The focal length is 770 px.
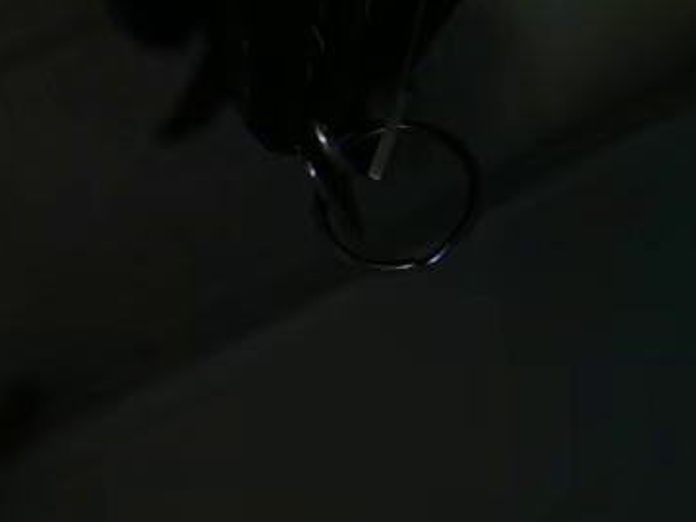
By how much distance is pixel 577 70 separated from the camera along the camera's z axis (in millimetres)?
849

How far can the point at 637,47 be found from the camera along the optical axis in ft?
2.860

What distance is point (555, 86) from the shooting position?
0.842 m

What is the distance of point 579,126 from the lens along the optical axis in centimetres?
85.1

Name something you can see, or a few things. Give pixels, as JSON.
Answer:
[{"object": "keys", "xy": [391, 194]}]
